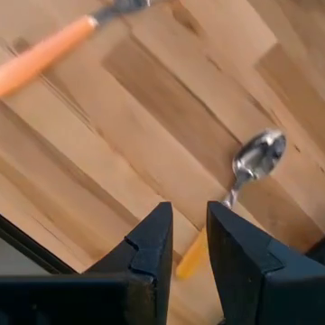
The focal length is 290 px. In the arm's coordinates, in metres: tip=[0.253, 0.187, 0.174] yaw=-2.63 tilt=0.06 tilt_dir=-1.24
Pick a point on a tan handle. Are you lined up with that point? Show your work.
Tan handle: at (192, 257)
Going straight down, the gripper lands at: (173, 125)
Gap right in the picture ≈ 0.021 m
Gap up in the picture ≈ -0.148 m
Picture right, in the arm's axes = (cos(yaw), sin(yaw)) = (cos(-2.63), sin(-2.63)) = (-0.872, -0.490)
Picture up, in the arm's axes = (-sin(yaw), cos(yaw)) = (0.490, -0.872)
Move = gap right × picture right + gap up × picture up = 0.021 × (-0.872, -0.490) + (-0.148) × (0.490, -0.872) = (-0.091, 0.119) m
Target = tip + move = (0.253, 0.187) + (-0.091, 0.119) = (0.162, 0.306) m
Length of the move = √((-0.091)² + 0.119²) = 0.150 m
Lined up (within 0.02 m)? 0.150 ≥ 0.02, so no
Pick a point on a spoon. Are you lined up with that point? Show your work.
Spoon: at (258, 158)
Going straight down, the gripper lands at: (173, 125)
Gap right in the picture ≈ 0.086 m
Gap up in the picture ≈ -0.033 m
Picture right, in the arm's axes = (cos(yaw), sin(yaw)) = (cos(-2.63), sin(-2.63)) = (-0.872, -0.490)
Picture up, in the arm's axes = (-sin(yaw), cos(yaw)) = (0.490, -0.872)
Move = gap right × picture right + gap up × picture up = 0.086 × (-0.872, -0.490) + (-0.033) × (0.490, -0.872) = (-0.091, -0.013) m
Target = tip + move = (0.253, 0.187) + (-0.091, -0.013) = (0.162, 0.174) m
Length of the move = √((-0.091)² + (-0.013)²) = 0.092 m
Lined up (within 0.02 m)? 0.092 ≥ 0.02, so no
